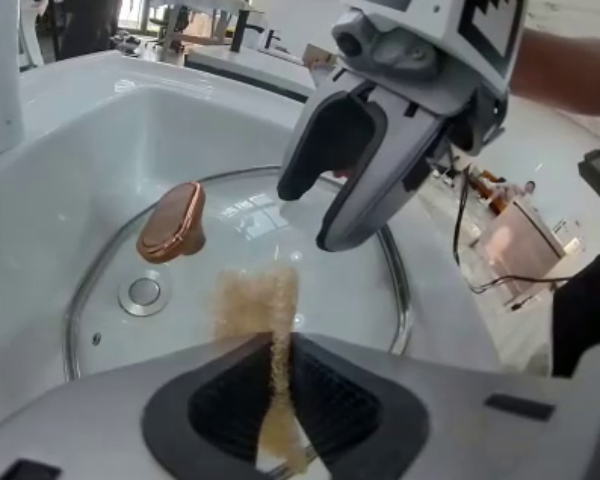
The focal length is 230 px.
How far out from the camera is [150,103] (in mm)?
229

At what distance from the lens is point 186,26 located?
2.116 m

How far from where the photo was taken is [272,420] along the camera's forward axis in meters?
0.097

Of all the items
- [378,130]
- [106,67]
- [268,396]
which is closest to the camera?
[268,396]

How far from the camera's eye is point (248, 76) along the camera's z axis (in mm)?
562

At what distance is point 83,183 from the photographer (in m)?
0.165

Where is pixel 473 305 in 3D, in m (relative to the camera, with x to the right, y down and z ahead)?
(0.132, 0.052, 0.151)

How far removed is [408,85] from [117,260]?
320 millimetres

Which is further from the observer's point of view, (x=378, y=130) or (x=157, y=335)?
(x=157, y=335)

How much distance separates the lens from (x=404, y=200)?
12.3cm

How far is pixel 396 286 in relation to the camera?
0.500ft

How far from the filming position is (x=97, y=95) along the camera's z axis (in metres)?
0.160

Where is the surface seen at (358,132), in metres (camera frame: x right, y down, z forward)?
(0.049, -0.086, 0.168)

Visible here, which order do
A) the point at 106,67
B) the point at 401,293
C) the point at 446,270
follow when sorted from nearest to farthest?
the point at 401,293, the point at 446,270, the point at 106,67

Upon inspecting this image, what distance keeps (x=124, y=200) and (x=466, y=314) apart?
0.378 meters

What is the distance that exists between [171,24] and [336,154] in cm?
181.3

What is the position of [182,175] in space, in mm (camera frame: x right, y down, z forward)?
(-174, -94, 297)

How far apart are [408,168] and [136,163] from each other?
0.326 metres

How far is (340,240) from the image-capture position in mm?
133

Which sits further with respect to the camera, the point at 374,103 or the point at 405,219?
the point at 405,219

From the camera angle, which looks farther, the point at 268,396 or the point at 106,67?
the point at 106,67

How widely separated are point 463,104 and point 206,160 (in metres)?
0.301

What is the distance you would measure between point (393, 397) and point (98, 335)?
25.4cm
